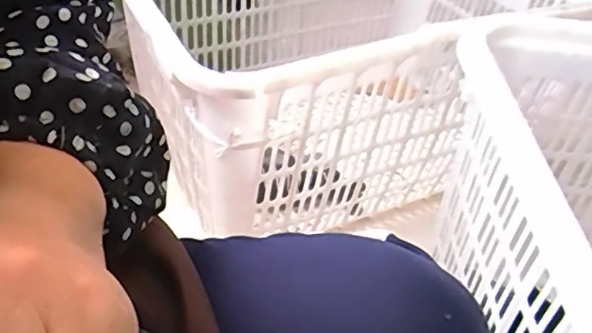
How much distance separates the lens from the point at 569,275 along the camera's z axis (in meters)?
0.486

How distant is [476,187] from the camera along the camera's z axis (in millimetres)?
690

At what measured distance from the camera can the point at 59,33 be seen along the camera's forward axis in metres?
0.298

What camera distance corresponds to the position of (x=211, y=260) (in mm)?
354

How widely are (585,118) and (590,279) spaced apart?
1.278ft

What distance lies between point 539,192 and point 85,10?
0.413 metres

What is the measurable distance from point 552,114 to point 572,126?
33 mm

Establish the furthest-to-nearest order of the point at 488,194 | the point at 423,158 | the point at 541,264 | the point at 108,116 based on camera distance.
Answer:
1. the point at 423,158
2. the point at 488,194
3. the point at 541,264
4. the point at 108,116

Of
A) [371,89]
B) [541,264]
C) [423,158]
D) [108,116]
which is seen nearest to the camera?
[108,116]

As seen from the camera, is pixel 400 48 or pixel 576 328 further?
pixel 400 48

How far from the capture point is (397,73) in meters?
0.736

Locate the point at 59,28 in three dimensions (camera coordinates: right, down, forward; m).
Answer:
(-0.131, -0.077, 0.299)

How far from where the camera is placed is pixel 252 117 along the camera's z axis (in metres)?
0.633

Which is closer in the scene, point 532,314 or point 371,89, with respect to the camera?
point 532,314

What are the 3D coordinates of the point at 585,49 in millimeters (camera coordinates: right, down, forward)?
(359, -147, 740)

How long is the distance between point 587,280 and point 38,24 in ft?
1.425

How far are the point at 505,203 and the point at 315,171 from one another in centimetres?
26.4

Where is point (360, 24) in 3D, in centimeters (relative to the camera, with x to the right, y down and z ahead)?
(13.7, -30.8, 123.0)

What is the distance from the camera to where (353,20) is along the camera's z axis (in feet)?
3.985

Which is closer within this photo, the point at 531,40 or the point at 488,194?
the point at 488,194

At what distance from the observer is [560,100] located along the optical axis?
0.765m

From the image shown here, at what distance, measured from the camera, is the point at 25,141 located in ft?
0.772

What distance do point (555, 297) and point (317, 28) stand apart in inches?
32.03
